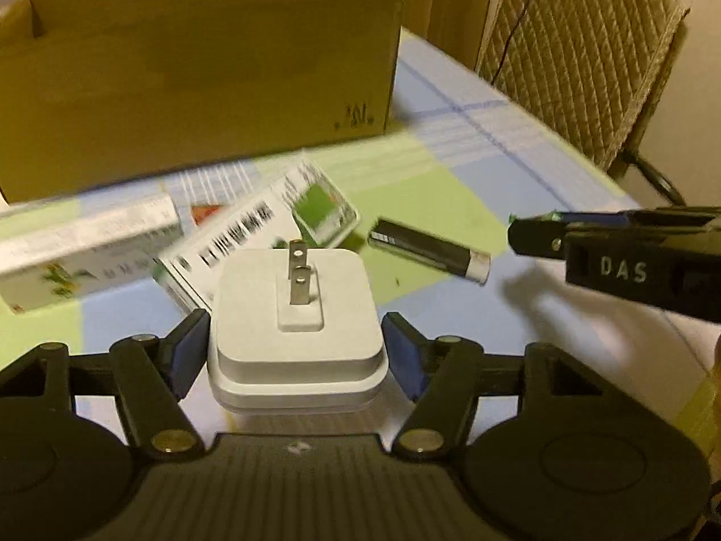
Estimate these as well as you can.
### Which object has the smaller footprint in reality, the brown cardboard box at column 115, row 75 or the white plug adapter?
The white plug adapter

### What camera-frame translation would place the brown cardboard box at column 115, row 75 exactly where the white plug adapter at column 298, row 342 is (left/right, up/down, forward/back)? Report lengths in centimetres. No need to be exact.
Right: 12 cm, down: 13 cm, back: 14 cm

